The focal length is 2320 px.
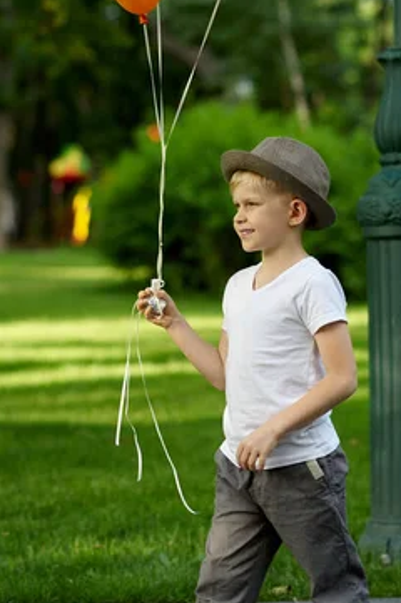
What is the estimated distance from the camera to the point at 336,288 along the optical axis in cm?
586

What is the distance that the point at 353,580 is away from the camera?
599 centimetres

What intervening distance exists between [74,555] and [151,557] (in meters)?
0.27

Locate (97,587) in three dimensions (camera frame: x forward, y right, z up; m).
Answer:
(7.43, -0.33, -0.91)

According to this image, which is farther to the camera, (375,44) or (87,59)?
(375,44)

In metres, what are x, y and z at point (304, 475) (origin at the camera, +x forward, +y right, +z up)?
(5.86, 0.26, -0.44)

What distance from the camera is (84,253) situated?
60.8 m

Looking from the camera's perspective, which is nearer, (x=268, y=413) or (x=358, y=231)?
(x=268, y=413)

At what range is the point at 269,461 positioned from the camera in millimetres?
5851

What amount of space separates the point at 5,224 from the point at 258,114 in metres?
34.2

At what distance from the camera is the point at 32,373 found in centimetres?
1744

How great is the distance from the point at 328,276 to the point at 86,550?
104 inches

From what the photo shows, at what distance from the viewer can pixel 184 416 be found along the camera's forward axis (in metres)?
14.1

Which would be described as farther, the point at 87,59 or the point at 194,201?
the point at 194,201

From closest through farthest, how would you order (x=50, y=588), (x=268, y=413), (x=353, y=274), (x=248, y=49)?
(x=268, y=413)
(x=50, y=588)
(x=353, y=274)
(x=248, y=49)

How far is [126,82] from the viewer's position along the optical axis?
67578 millimetres

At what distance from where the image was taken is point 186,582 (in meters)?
7.56

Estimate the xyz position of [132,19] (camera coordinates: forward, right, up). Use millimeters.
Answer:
(49837, -1458, 6082)

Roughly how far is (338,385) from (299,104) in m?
48.2

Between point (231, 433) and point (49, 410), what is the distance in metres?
8.56

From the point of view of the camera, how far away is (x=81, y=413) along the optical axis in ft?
46.4

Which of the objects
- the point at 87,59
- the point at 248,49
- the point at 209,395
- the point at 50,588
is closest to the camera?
the point at 50,588

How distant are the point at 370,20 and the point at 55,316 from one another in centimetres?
3346
